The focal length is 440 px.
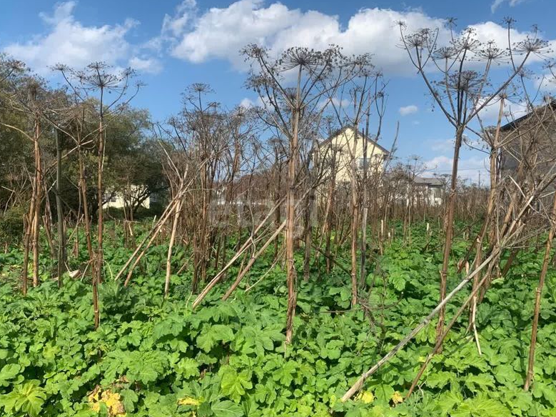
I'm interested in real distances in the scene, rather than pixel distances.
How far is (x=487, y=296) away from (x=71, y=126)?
4.08 m

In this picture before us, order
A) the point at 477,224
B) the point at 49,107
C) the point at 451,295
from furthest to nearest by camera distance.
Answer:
the point at 477,224 → the point at 49,107 → the point at 451,295

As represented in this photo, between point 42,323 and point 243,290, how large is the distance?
1712mm

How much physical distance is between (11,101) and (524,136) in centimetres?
514

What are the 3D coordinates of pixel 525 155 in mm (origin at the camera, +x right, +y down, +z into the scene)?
(2152, -462, 3872)

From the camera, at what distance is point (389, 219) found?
10209 mm

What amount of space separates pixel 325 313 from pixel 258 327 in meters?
0.75

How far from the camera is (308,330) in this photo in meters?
3.28

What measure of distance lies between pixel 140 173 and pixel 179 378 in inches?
624

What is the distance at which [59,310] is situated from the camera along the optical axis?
3.70 meters

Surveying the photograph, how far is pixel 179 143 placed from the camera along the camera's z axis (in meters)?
4.95

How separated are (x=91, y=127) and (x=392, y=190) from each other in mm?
6700

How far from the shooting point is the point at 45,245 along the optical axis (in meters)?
6.46

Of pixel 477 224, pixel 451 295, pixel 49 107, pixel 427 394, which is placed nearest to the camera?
pixel 451 295

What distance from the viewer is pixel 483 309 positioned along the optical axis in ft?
11.6

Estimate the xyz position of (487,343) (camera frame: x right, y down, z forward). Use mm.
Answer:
(1521, 981, 3216)

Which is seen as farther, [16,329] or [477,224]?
[477,224]

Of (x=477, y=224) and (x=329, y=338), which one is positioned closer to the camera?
(x=329, y=338)

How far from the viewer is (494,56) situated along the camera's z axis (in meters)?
3.20

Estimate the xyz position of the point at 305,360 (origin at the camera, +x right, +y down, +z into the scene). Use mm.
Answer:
(191, 1077, 3088)

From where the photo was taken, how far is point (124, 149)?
19.2m

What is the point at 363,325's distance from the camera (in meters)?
3.38

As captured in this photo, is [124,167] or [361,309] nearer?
[361,309]
